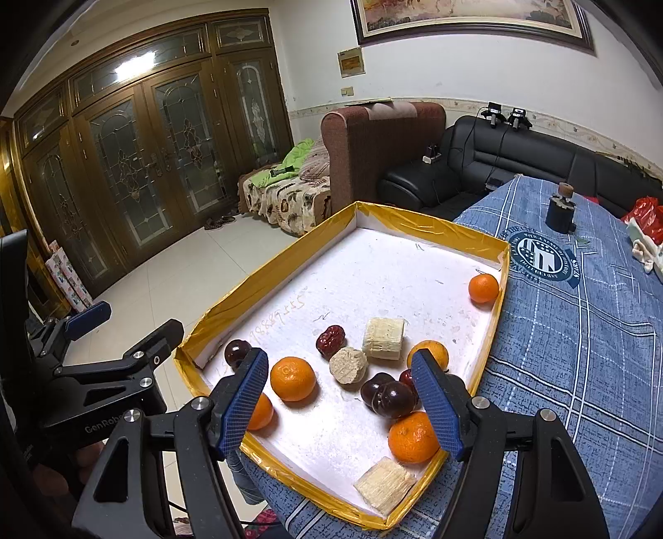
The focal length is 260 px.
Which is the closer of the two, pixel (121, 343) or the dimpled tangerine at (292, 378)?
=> The dimpled tangerine at (292, 378) is in front.
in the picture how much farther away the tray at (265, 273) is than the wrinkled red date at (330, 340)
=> About 5.7 centimeters.
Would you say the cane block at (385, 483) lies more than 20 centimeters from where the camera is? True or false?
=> false
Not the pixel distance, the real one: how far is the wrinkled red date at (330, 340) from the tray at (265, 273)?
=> Roughly 11.1 centimeters.
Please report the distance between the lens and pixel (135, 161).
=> Looks like 175.4 centimeters.
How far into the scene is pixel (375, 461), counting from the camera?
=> Maybe 15.0 centimeters.
